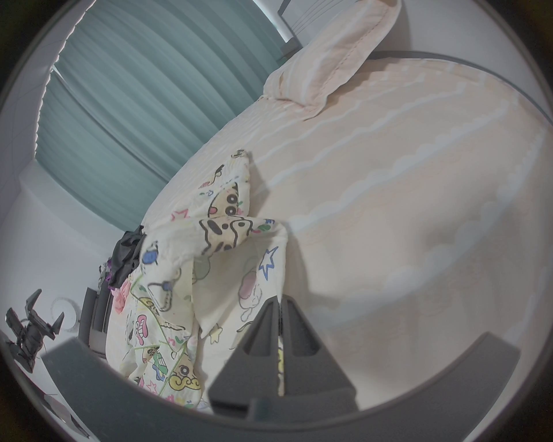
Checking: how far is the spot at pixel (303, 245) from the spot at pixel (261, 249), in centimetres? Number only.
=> 3.2
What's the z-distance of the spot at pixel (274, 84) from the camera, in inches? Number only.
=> 16.4
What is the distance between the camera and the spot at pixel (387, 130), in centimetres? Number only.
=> 12.5
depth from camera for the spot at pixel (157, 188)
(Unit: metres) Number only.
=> 1.519
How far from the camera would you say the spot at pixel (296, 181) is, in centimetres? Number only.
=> 16.1
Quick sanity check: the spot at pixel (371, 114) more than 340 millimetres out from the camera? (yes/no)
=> No.
